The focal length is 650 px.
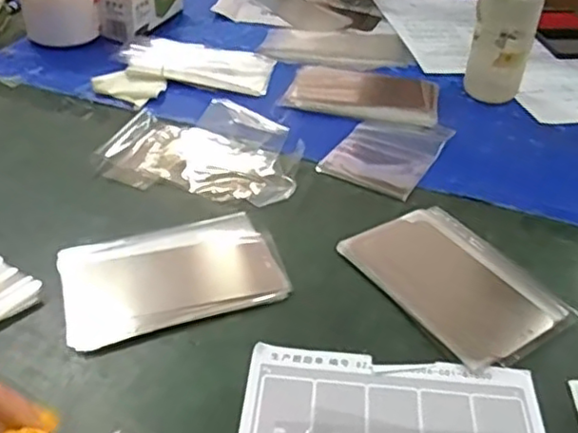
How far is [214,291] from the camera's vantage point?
0.522 meters

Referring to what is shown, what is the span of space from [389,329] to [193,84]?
435 mm

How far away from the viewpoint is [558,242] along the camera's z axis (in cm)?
59.8

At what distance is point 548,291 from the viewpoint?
54.3 centimetres

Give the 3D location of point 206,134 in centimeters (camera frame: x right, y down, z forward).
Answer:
(-9.0, -9.1, 71.6)

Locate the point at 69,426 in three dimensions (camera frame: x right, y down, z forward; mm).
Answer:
(-144, 138, 431)

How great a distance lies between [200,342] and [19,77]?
1.617ft

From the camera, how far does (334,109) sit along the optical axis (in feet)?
2.528

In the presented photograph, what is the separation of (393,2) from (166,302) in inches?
29.32

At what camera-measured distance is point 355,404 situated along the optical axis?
457 mm

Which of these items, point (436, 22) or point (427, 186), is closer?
point (427, 186)

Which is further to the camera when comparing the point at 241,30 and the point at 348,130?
the point at 241,30

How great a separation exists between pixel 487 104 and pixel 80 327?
1.830ft

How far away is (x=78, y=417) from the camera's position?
0.436 metres

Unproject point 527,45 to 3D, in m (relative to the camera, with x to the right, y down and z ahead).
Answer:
(0.282, -0.203, 0.757)

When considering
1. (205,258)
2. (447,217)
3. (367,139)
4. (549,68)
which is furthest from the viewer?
(549,68)

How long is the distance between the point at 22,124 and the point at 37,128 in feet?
0.054

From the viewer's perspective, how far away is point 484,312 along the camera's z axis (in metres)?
0.522

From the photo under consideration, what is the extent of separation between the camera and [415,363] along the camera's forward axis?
1.589ft

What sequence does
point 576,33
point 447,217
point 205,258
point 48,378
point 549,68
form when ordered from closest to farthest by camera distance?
point 48,378
point 205,258
point 447,217
point 549,68
point 576,33

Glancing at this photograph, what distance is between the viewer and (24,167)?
0.659 m

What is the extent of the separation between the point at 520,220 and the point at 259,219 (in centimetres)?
25.6

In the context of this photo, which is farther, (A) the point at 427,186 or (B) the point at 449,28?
(B) the point at 449,28
